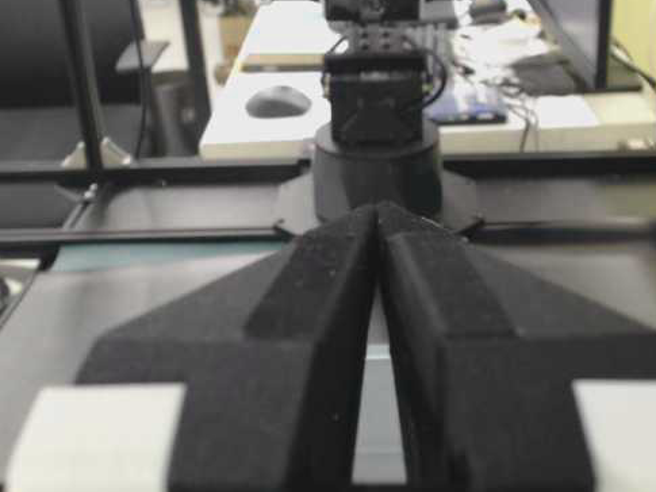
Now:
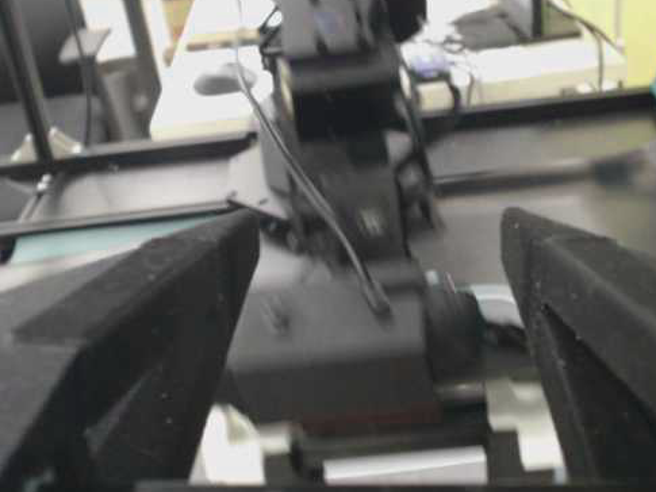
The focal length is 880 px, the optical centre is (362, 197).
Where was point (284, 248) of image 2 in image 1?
hidden
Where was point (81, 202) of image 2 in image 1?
[126, 215]
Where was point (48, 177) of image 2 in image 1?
[95, 186]
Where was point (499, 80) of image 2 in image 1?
[555, 128]
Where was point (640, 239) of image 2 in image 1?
out of view
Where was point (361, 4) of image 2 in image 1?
moved
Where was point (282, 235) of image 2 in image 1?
hidden
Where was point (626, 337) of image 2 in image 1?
on the gripper
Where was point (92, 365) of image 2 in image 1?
on the gripper
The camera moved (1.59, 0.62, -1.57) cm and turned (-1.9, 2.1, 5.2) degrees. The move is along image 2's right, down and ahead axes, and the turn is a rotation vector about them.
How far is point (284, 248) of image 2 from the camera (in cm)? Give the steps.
Match in image 1: hidden, so can't triangulate
Estimated depth ≈ 71.1 cm
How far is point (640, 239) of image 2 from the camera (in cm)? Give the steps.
Match in image 1: out of view, so can't triangulate
Estimated depth ≈ 70.9 cm
